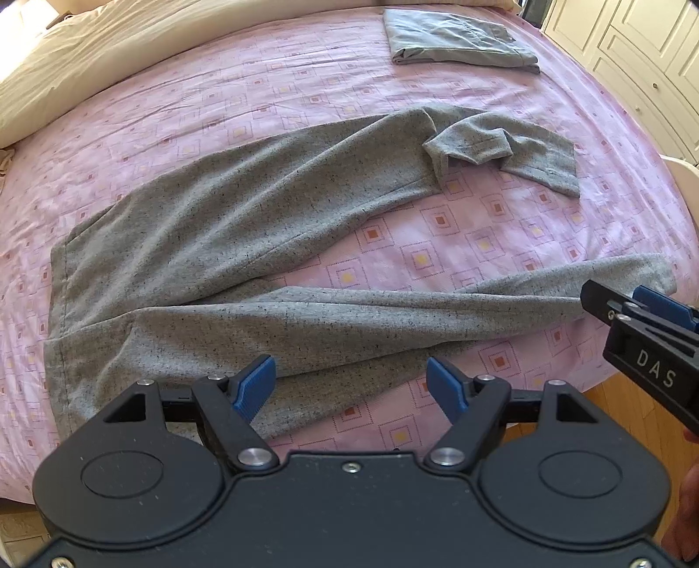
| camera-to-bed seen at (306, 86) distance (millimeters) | 463 |
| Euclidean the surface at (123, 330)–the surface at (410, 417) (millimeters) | 326 |
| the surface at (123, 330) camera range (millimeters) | 299 |
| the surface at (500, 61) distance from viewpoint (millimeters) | 488 |
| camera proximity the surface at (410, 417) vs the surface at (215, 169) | surface at (410, 417) |
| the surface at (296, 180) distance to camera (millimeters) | 367 |
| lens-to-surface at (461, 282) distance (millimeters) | 343 |
